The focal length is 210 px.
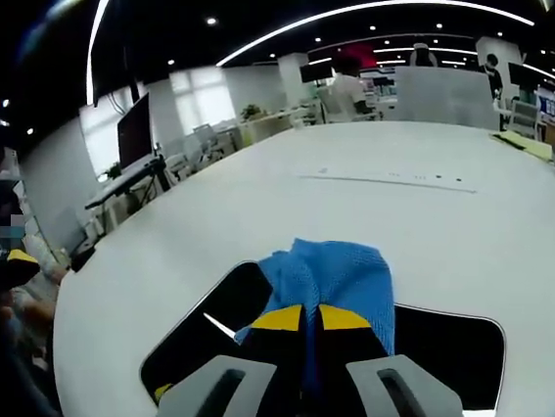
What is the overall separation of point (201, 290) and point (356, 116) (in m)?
1.848

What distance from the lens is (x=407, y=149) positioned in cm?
36.2

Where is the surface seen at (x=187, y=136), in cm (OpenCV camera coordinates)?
(-190.1, -148.6, 380.3)

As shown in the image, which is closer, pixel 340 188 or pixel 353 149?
pixel 340 188

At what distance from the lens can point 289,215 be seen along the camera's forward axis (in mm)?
258

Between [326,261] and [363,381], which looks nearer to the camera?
[363,381]

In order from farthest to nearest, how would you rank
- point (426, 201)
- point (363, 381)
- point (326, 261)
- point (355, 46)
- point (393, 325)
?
1. point (355, 46)
2. point (426, 201)
3. point (326, 261)
4. point (393, 325)
5. point (363, 381)

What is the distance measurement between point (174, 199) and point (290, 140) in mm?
449

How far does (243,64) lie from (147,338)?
20.213 feet

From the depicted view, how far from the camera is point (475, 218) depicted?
0.141 m

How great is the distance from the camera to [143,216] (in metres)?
0.467

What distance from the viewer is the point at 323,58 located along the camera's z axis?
15.514 ft

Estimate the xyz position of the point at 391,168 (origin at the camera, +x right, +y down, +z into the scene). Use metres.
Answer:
(0.187, -0.068, 0.299)

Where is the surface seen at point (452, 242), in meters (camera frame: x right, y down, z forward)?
(0.156, 0.030, 0.133)

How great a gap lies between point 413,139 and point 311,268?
484 millimetres

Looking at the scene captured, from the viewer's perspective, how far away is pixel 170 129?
377.2cm

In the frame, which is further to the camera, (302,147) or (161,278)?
(302,147)

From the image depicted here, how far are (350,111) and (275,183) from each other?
1590 mm

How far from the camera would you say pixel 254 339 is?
0.070 metres

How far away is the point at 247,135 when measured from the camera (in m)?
3.565

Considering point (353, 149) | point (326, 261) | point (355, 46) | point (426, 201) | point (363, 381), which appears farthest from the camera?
point (355, 46)

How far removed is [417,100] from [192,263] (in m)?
0.929

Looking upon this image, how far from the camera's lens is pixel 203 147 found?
3.613m
